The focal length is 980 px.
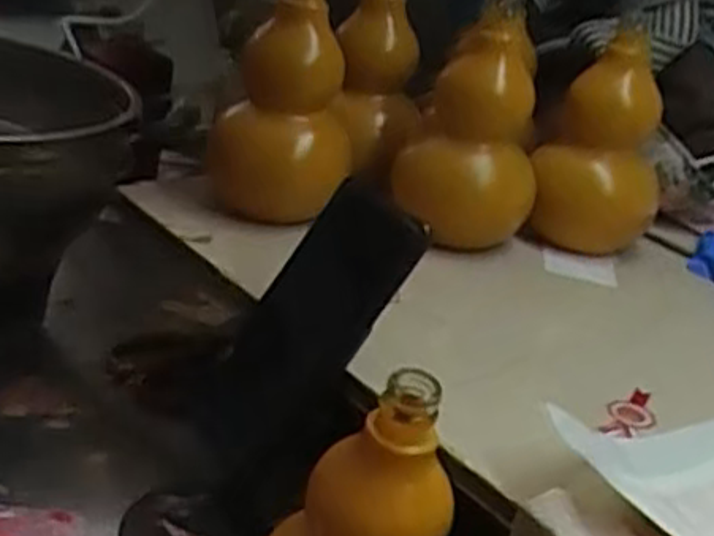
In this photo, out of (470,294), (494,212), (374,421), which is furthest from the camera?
(494,212)

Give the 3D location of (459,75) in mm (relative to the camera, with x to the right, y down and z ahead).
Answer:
(69, -129, 655)

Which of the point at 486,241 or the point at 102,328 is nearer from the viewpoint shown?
the point at 486,241

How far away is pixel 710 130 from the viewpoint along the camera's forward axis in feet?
2.645

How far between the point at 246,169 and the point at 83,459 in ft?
0.768

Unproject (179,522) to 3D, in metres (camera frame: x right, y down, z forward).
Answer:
(-0.102, 0.147, 0.561)

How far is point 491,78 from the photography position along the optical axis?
65.5cm

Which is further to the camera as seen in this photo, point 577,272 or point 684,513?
point 577,272

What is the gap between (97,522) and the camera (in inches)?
21.79

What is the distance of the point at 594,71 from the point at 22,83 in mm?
413

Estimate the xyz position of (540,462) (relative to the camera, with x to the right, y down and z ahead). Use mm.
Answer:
(90, 95, 480)

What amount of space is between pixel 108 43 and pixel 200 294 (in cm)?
25.4

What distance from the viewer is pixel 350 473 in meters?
0.450

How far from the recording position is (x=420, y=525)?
1.448 feet

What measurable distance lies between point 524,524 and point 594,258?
353 mm

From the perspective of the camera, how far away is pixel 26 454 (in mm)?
612

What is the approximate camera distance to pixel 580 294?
0.687 m

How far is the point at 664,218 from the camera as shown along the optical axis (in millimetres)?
777

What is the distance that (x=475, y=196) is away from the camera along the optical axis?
2.321ft

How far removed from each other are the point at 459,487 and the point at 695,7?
56.6 centimetres

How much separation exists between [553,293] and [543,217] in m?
0.056

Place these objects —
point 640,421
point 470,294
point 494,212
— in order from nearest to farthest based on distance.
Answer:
point 640,421 → point 470,294 → point 494,212
